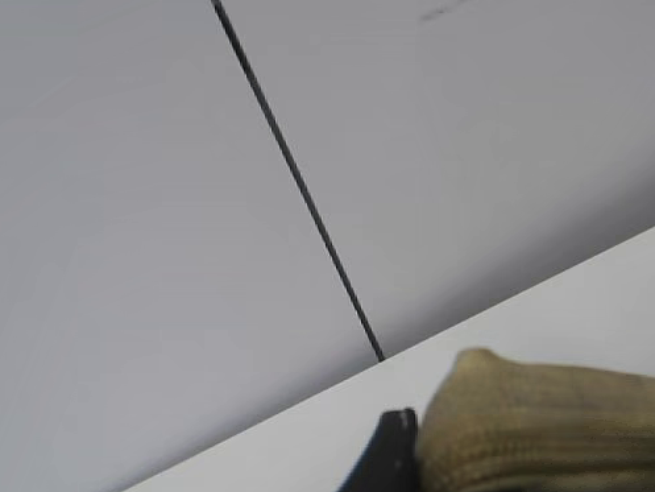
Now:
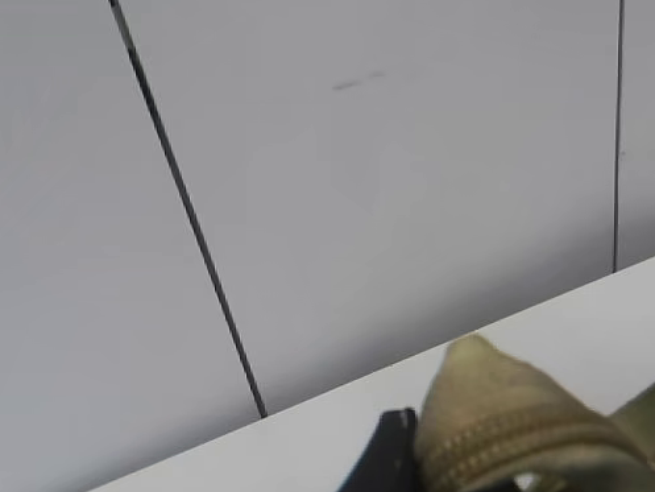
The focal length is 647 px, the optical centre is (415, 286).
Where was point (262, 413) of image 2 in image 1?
[378, 354]
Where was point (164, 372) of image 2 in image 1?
[285, 322]
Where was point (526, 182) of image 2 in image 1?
[635, 92]
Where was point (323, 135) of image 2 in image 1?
[416, 70]
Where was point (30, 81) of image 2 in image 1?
[131, 54]
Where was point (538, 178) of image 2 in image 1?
[648, 86]
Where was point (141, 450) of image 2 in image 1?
[273, 395]
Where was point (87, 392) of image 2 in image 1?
[220, 346]
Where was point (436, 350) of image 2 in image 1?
[547, 281]
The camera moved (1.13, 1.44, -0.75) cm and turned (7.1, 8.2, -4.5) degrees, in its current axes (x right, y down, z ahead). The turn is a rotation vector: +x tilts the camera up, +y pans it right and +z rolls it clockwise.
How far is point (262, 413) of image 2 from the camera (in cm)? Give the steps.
Match in image 1: (378, 354)
Lens distortion: small
Without the rotation = (378, 354) rotated by (-7.1, -8.2, 4.5) degrees = (273, 432)
Parallax in y = 432 - 413 = 19 px
Pixels from centre = 432 - 286 = 146 px
Depth = (focal length * move down - pixels from centre * move ahead) / parallax = (647 * 1.44 - 146 * (-0.75)) / 19 = (931.68 - (-109.5)) / 19 = 1041.18 / 19 = 54.8 cm
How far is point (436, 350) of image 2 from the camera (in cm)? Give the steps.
Match in image 1: (547, 281)
Lens distortion: small
Without the rotation = (547, 281) rotated by (-7.1, -8.2, 4.5) degrees = (450, 368)
Parallax in y = 368 - 350 = 18 px
Pixels from centre = 368 - 286 = 82 px
Depth = (focal length * move down - pixels from centre * move ahead) / parallax = (647 * 1.44 - 82 * (-0.75)) / 18 = (931.68 - (-61.5)) / 18 = 993.18 / 18 = 55.2 cm
